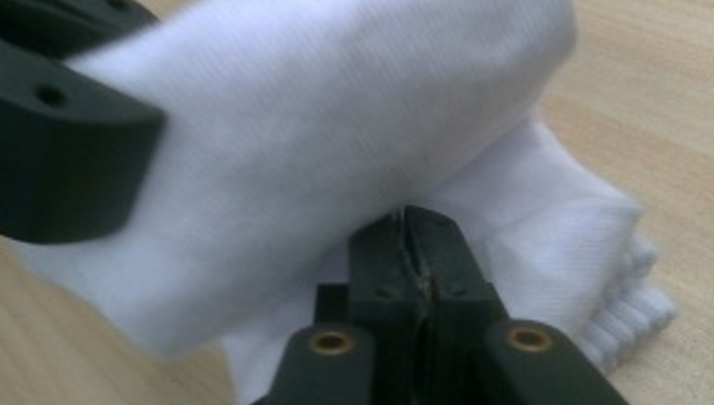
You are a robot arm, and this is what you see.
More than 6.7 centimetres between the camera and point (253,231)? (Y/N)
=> Y
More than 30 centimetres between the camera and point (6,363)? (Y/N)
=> N
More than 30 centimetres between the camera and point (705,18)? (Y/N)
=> N
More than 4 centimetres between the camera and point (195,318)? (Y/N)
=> Y
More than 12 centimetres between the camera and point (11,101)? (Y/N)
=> N
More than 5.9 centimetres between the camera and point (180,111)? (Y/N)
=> Y
